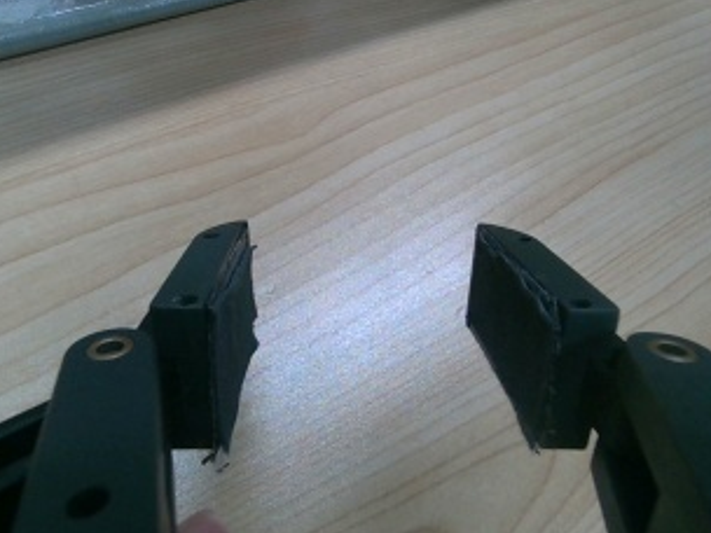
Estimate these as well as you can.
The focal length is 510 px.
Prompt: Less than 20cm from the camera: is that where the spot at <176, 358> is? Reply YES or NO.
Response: YES

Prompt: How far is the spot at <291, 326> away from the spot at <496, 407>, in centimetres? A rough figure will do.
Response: About 6cm.

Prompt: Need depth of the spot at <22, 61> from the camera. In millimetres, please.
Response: Somewhere near 170mm.

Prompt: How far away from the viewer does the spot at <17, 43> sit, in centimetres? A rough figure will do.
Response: 17cm.

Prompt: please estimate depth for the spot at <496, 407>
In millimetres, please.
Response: 137mm from the camera.

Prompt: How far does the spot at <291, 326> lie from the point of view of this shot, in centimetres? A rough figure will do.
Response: Depth: 14cm.

